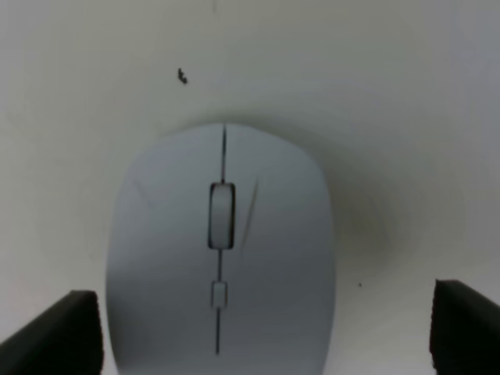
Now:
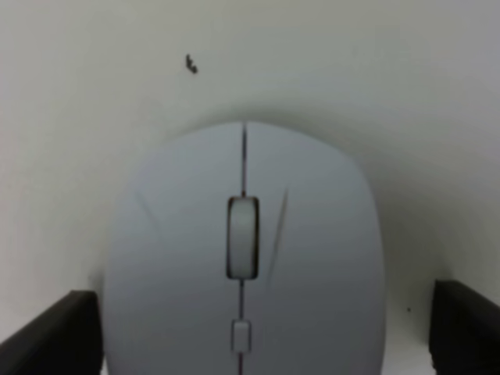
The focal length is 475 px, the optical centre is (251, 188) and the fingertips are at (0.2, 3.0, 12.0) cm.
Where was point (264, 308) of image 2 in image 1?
[238, 271]
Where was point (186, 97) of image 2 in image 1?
[177, 103]
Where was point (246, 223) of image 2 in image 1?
[224, 204]
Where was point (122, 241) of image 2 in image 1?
[123, 217]
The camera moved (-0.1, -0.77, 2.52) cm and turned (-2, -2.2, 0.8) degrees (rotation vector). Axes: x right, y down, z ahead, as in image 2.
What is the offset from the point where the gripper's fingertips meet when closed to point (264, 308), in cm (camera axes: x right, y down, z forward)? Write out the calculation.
In image 1: (238, 271)
Lens distortion: small
Without the rotation = (238, 271) rotated by (2, 2.2, -0.8) degrees = (257, 254)
Shift in y = 254 - 308 = -54 px
Pixels from centre = 254 - 188 = 66 px
Depth = (focal length * move down - pixels from centre * move ahead) / shift = (475 * (-0.77) - 66 * 2.52) / (-54) = (-365.75 - 166.32) / (-54) = -532.07 / (-54) = 9.9 cm
Right of the camera = (x - centre x) * depth / focal length = (264 - 251) * 9.9 / 475 = 0.3 cm
Down from the camera = (y - centre y) * depth / focal length = (308 - 188) * 9.9 / 475 = 2.5 cm
Offset = (right, down, depth) - fingertips = (0.3, 2.5, 9.9) - (0.2, 3.0, 12.0) = (0.1, -0.5, -2.1) cm
If I closed now, would that point be between the fingertips? maybe
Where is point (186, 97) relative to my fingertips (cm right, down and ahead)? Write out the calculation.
In image 1: (177, 103)
Lens distortion: small
Without the rotation = (177, 103) rotated by (2, 2.2, -0.8) degrees = (194, 87)
Shift in y = 87 - 97 = -10 px
Pixels from centre = 87 - 188 = -101 px
Depth = (focal length * move down - pixels from centre * move ahead) / shift = (475 * (-0.77) - (-101) * 2.52) / (-10) = (-365.75 - (-254.52)) / (-10) = -111.23 / (-10) = 11.1 cm
Right of the camera = (x - centre x) * depth / focal length = (186 - 251) * 11.1 / 475 = -1.5 cm
Down from the camera = (y - centre y) * depth / focal length = (97 - 188) * 11.1 / 475 = -2.1 cm
Offset = (right, down, depth) - fingertips = (-1.5, -2.1, 11.1) - (0.2, 3.0, 12.0) = (-1.7, -5.1, -0.9) cm
If I closed now, would that point be between the fingertips? no
